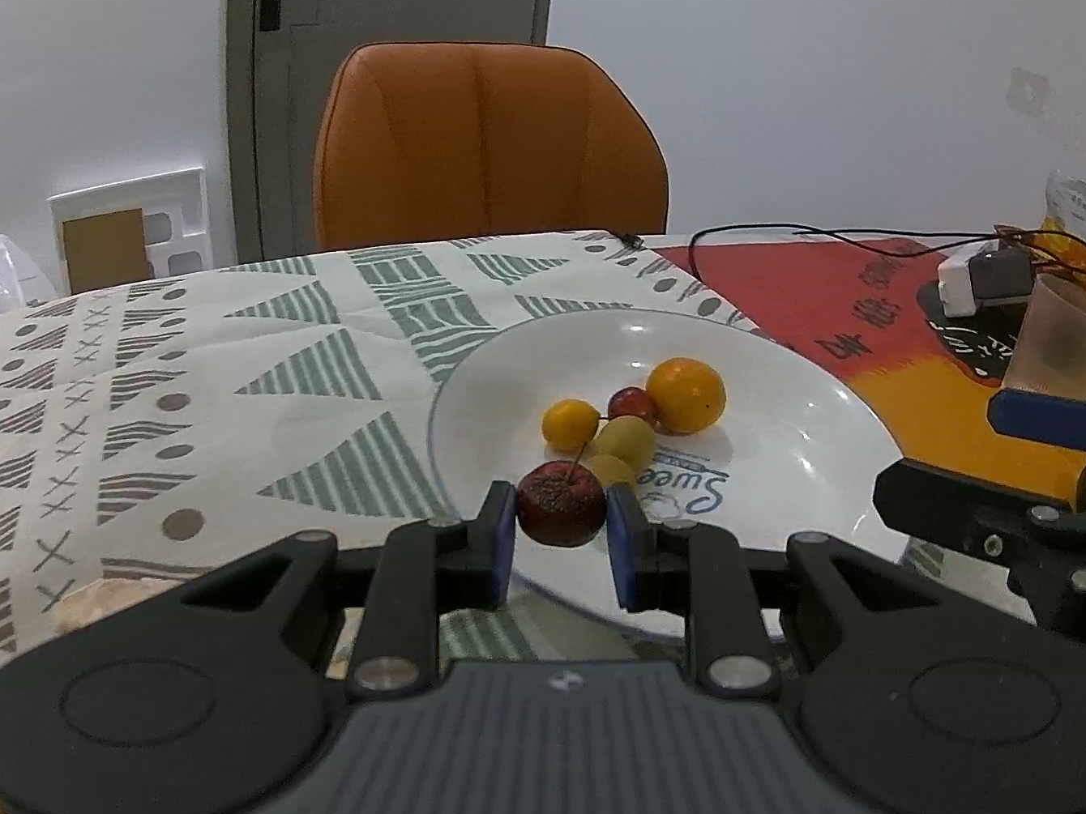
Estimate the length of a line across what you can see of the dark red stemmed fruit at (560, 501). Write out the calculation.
Real size ≈ 2.1 cm
Endpoints: (560, 459), (560, 547)
Size in the image = 547 − 459 = 88 px
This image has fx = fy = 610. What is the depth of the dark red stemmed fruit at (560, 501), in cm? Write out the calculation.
Depth = focal length × real size ÷ size in the image = 610 × 2.1 ÷ 88 = 14.6 cm
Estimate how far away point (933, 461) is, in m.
0.30
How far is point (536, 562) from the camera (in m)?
0.19
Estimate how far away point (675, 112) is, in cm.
117.8
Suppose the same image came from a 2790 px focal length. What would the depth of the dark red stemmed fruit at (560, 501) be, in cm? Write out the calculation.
Depth = focal length × real size ÷ size in the image = 2790 × 2.1 ÷ 88 = 66.6 cm
